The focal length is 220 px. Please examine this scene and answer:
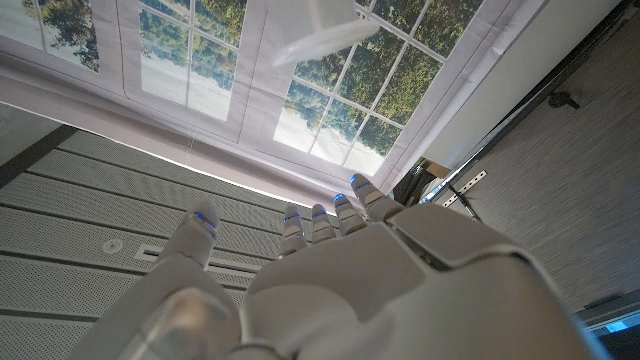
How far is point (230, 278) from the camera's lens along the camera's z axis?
122.6cm

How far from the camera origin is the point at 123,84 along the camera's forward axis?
0.618m

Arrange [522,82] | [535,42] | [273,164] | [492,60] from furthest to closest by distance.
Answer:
[522,82], [535,42], [273,164], [492,60]

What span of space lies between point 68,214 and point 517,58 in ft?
8.267

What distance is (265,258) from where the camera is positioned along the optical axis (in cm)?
138.9

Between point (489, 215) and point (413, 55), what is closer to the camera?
point (413, 55)

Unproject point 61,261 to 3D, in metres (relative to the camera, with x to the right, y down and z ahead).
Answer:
(-1.099, 0.303, 0.970)

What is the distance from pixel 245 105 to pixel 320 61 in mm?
244

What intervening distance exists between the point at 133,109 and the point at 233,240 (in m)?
0.888

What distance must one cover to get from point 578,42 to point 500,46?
128.8 centimetres

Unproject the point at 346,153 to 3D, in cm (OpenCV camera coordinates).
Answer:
(10.7, -10.0, 76.8)

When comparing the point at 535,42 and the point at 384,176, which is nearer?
the point at 384,176

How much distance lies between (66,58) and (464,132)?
195.2 cm

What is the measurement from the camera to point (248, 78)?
24.28 inches

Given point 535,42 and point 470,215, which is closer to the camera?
point 535,42

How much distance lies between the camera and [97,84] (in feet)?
2.022

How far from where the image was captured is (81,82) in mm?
613

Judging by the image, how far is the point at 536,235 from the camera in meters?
1.214

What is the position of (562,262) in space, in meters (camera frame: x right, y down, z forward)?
(1.215, 0.349, 1.101)

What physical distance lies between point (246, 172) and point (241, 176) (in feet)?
0.073

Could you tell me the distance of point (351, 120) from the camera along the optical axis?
70.0cm

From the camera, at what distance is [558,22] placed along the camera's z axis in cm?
119.9

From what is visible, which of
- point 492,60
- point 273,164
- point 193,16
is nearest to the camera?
point 193,16
